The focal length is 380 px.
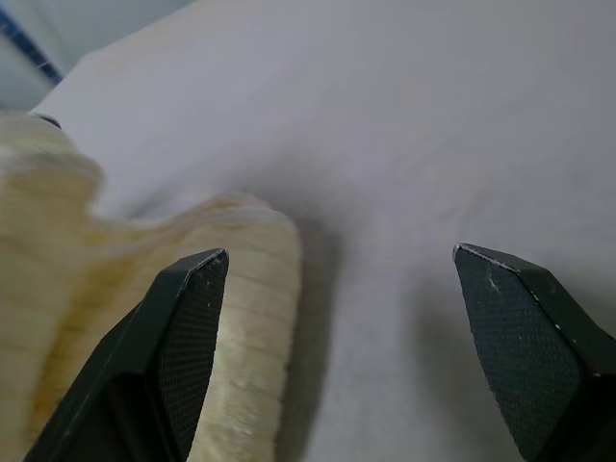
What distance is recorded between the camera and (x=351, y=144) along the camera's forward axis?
0.693 ft

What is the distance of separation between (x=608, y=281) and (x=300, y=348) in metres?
0.106

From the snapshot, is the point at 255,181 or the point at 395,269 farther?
the point at 255,181

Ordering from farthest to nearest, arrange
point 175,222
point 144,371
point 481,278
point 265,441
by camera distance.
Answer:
point 175,222 > point 265,441 > point 481,278 > point 144,371

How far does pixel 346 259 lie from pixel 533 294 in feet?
0.325

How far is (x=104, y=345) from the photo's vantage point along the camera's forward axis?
6.3 centimetres

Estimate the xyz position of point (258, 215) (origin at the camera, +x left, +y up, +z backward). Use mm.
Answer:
(19, 6, -160)

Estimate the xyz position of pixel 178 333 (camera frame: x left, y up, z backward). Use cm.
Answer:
(2.2, -1.9, -6.8)

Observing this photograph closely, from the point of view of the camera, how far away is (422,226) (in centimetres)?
15.9

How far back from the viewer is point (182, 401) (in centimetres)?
6.9

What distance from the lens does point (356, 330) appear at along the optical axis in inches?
5.67

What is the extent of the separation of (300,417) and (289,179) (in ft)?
0.416

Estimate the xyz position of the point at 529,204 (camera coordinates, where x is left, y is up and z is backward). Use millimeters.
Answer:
(-86, 10, -143)

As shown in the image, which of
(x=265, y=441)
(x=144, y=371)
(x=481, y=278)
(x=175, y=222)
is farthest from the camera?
(x=175, y=222)

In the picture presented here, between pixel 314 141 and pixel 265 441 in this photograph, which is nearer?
pixel 265 441

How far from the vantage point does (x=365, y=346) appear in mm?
139

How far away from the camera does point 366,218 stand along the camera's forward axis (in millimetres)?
175

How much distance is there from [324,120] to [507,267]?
0.178m

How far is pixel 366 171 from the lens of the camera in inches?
7.61

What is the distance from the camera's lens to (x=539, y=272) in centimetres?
7.5

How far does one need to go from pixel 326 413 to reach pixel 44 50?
133.4 cm

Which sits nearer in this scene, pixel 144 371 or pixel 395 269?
pixel 144 371

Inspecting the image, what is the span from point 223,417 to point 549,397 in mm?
95
